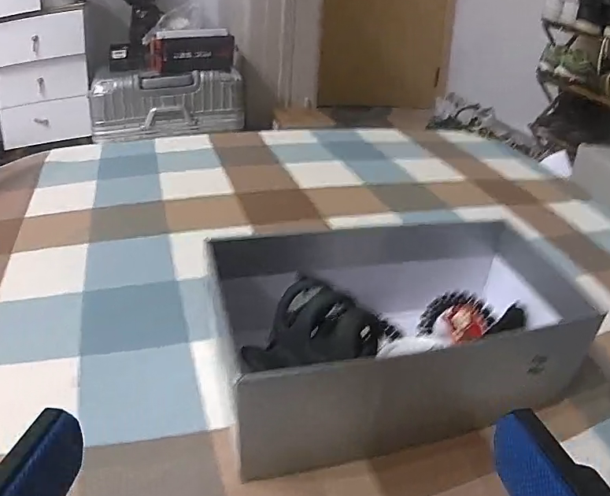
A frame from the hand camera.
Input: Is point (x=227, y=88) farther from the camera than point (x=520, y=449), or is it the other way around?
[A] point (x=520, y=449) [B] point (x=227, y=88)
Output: B
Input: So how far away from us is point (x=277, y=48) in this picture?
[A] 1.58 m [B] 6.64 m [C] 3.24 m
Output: A
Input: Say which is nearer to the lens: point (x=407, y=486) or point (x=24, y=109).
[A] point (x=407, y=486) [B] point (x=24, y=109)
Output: A
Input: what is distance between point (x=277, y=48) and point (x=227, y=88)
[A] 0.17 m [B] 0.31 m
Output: B
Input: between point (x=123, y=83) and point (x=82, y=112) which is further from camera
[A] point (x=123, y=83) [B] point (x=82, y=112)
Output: B
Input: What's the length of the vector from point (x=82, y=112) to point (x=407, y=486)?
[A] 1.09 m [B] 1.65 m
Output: B
